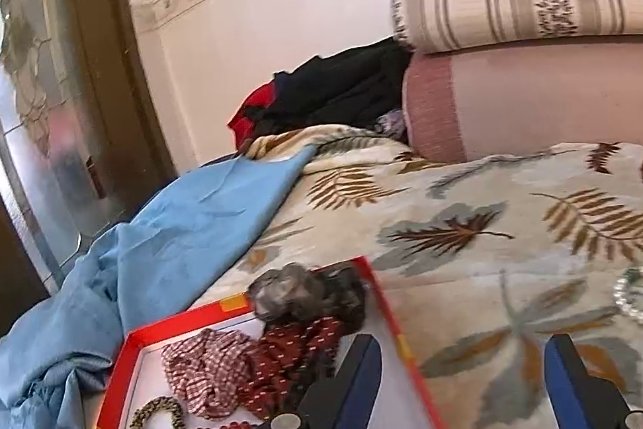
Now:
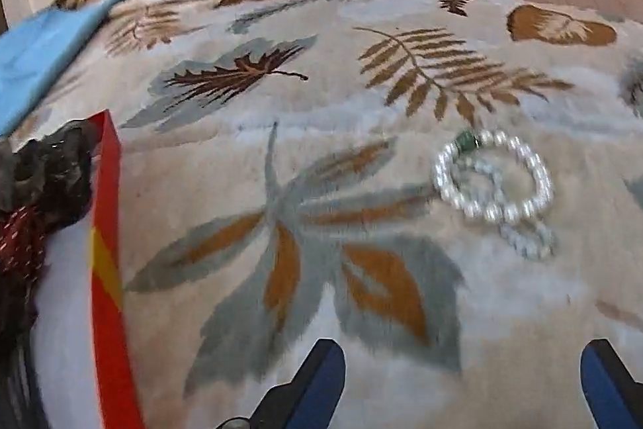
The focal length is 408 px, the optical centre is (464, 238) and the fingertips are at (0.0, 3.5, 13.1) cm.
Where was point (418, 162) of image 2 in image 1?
[604, 292]
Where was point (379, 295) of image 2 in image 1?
[594, 370]
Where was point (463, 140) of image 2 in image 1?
[629, 274]
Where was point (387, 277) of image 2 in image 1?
[597, 360]
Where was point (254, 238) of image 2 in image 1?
[506, 344]
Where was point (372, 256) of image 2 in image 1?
[586, 349]
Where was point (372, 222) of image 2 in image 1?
[583, 331]
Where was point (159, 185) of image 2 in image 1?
[422, 312]
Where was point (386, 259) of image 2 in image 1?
[595, 351]
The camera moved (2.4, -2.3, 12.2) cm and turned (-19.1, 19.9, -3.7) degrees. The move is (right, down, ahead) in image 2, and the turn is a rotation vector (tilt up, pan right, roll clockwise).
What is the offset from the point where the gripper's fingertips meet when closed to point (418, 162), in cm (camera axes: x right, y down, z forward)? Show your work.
Match in image 1: (604, 292)
Lens distortion: too large to triangulate
Estimated depth ≈ 21.8 cm
Right of the camera = (x - centre x) · depth / focal length = (418 - 464) · 21.8 / 408 = -2.5 cm
Down from the camera = (y - centre y) · depth / focal length = (162 - 238) · 21.8 / 408 = -4.1 cm
Offset = (right, down, depth) - fingertips = (-2.5, -4.1, 21.8) - (0.0, 3.5, 13.1) = (-2.5, -7.6, 8.7) cm
Would the fingertips close on that exact spot? no
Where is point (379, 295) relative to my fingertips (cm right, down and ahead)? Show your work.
Match in image 1: (594, 370)
Lens distortion: too large to triangulate
Estimated depth ≈ 16.3 cm
Right of the camera = (x - centre x) · depth / focal length = (379 - 464) · 16.3 / 408 = -3.4 cm
Down from the camera = (y - centre y) · depth / focal length = (295 - 238) · 16.3 / 408 = 2.3 cm
Offset = (right, down, depth) - fingertips = (-3.4, 2.3, 16.3) - (0.0, 3.5, 13.1) = (-3.4, -1.2, 3.2) cm
Would the fingertips close on that exact spot? no
